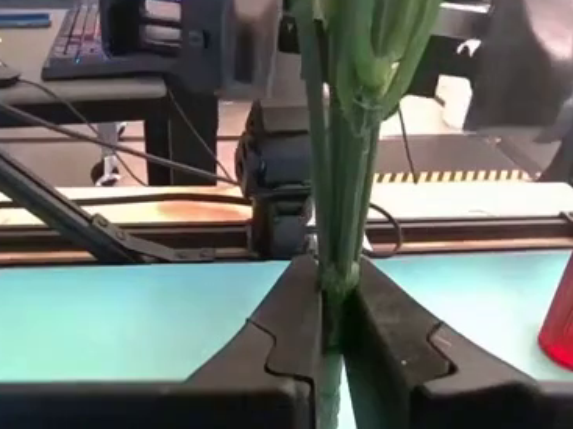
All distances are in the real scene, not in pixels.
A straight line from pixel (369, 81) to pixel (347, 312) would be 3.9 cm long.
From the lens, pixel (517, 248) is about 52.0 cm away.
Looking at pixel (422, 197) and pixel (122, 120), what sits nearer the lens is pixel (422, 197).
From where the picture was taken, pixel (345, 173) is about 8.7 cm away.
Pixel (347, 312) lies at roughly 8.8 cm from the camera.
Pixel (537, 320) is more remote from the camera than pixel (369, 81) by 36.1 cm.
